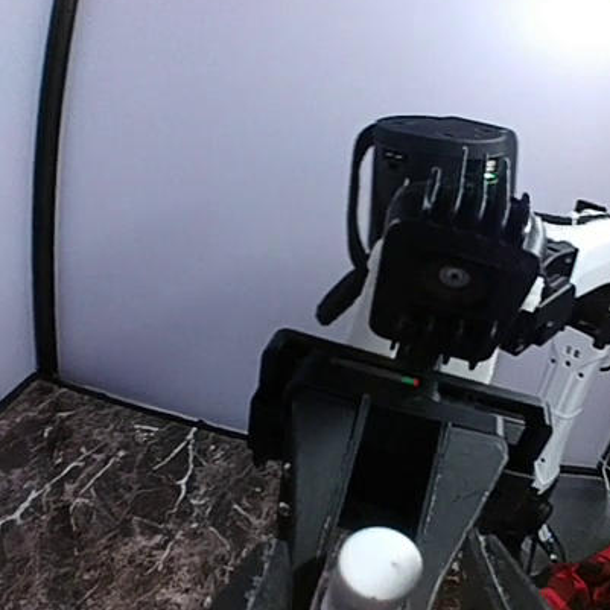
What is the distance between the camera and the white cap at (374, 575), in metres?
0.085 m.
